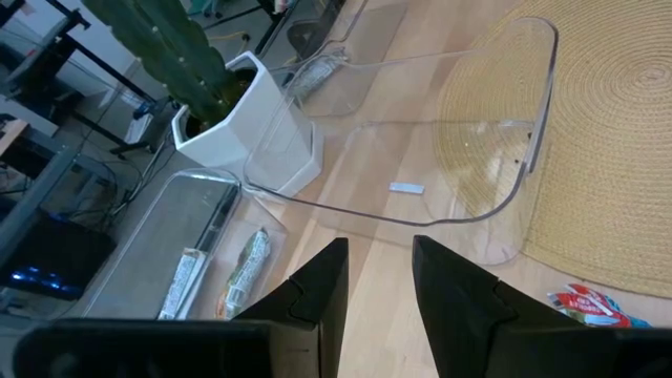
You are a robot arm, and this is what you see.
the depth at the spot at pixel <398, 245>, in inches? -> 13.2 inches.
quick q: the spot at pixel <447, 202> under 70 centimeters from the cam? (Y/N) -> Y.
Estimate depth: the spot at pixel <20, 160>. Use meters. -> 2.507 meters.
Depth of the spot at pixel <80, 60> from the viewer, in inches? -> 128.6 inches.
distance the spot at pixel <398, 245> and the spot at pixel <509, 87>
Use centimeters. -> 20.9 centimeters.
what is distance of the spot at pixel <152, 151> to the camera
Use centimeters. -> 310.8 centimeters.
